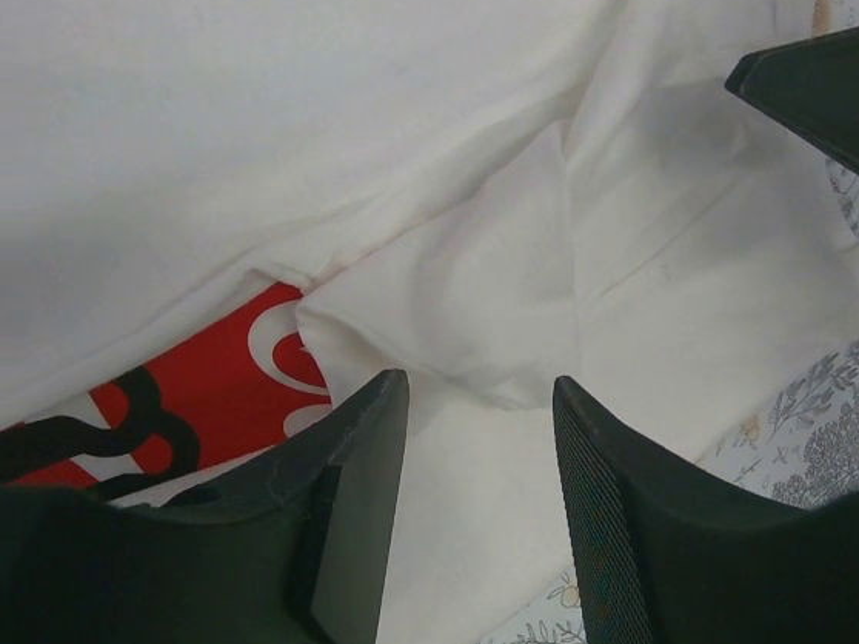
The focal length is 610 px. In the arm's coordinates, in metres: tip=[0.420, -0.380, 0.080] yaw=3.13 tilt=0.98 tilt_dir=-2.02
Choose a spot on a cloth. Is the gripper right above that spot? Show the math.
Cloth: pixel (484, 144)
Going straight down, the gripper lands at: (402, 370)
Error right in the picture ≈ 0.034 m
Error up in the picture ≈ 0.075 m
Picture right, in the arm's axes = (cos(yaw), sin(yaw)) = (cos(3.13), sin(3.13)) = (-1.000, 0.012)
Picture up, in the arm's axes = (-sin(yaw), cos(yaw)) = (-0.012, -1.000)
Move = error right × picture right + error up × picture up = 0.034 × (-1.000, 0.012) + 0.075 × (-0.012, -1.000) = (-0.035, -0.075) m
Target = tip + move = (0.420, -0.380) + (-0.035, -0.075) = (0.385, -0.455) m
Length of the move = √((-0.035)² + (-0.075)²) = 0.083 m
Lined up (within 0.02 m)? 0.083 ≥ 0.02, so no
